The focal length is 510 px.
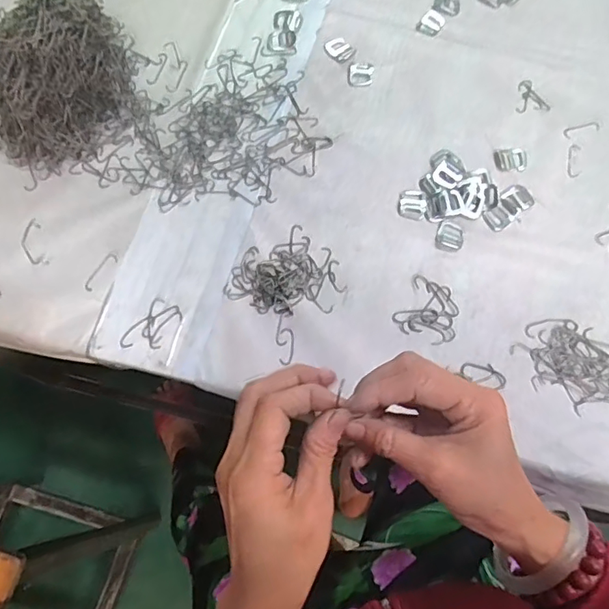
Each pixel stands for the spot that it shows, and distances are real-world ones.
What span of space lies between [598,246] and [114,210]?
19.05 inches

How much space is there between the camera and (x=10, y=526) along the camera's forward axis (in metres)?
1.065

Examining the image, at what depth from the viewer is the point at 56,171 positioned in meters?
0.514

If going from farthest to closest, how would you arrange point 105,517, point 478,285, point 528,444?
point 105,517, point 478,285, point 528,444

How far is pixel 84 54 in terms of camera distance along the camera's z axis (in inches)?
18.19

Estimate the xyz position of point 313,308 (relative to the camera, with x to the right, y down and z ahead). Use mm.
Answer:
(8, 3, 475)

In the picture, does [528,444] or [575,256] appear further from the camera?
[575,256]

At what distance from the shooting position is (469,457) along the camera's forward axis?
10.72 inches

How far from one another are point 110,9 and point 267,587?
0.619 metres

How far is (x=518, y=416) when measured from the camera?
0.452 m

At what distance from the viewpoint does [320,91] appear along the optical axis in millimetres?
561

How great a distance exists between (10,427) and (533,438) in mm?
1159

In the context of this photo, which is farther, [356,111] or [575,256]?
[356,111]

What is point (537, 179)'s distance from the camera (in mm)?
531

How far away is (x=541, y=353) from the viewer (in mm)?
470

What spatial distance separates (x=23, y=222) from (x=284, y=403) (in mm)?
375

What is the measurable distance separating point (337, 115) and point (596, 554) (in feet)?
1.489

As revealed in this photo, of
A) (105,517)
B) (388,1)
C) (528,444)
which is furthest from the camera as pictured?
(105,517)

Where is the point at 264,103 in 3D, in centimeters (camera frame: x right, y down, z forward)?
(-4.4, -22.0, 55.4)

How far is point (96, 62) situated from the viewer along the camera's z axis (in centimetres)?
47.8

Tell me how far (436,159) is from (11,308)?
0.444m

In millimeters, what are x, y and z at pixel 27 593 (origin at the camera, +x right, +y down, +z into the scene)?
(-592, 617, 1081)
